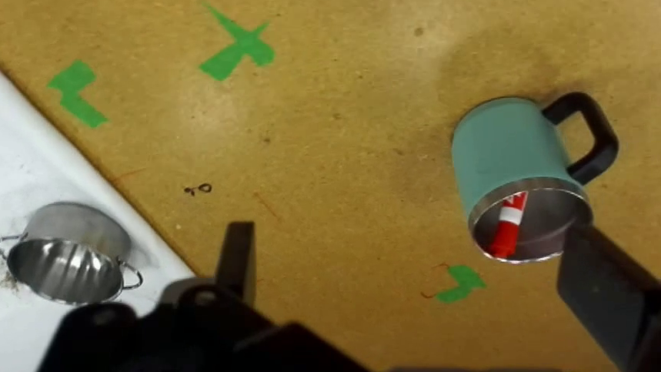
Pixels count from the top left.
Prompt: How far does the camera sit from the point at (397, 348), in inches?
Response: It's about 31.3 in away.

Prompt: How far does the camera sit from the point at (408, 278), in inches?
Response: It's about 26.8 in away.

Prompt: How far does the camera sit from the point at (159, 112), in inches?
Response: It's about 20.1 in away.

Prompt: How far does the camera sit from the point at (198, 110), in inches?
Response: It's about 20.0 in away.

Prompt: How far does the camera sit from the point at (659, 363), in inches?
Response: It's about 3.6 in away.

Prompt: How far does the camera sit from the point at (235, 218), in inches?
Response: It's about 24.0 in away.

